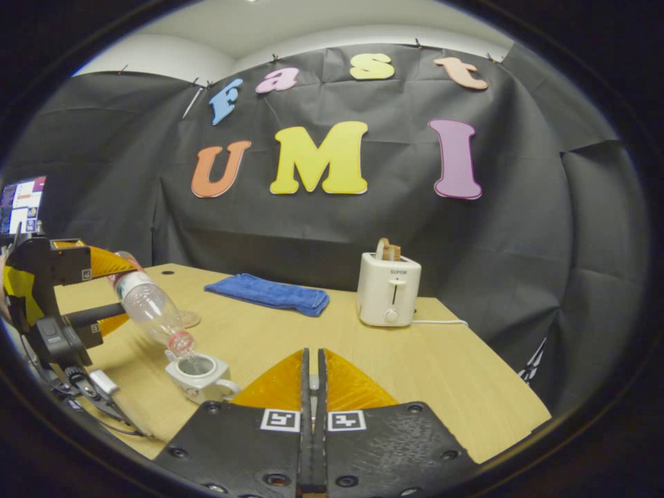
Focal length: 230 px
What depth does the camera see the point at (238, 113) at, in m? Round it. Estimated at 0.84 m.
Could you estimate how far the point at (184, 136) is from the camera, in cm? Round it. It's roughly 93 cm from the lens.
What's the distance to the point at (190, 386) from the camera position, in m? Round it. Roughly 0.14 m from the viewpoint.
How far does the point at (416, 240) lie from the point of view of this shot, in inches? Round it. Looks like 25 in.
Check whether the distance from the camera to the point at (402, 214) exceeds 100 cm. No
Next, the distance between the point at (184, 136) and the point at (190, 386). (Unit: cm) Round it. 142 cm
